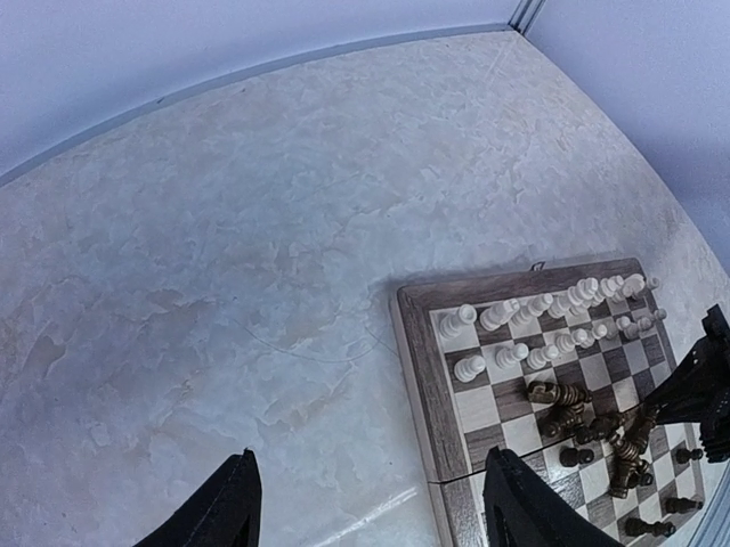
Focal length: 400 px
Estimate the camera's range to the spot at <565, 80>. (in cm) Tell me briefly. The distance from the camera to the spot at <565, 80> is 55.4 cm.
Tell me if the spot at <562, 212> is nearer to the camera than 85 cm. Yes
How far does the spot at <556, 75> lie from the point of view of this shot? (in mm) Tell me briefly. The camera sees the spot at <556, 75> at a depth of 551 mm.
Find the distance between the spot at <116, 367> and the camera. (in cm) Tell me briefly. The camera sees the spot at <116, 367> at a depth of 24.8 cm.
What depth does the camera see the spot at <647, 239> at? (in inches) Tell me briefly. The spot at <647, 239> lies at roughly 17.0 in from the camera.
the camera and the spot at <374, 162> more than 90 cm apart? No
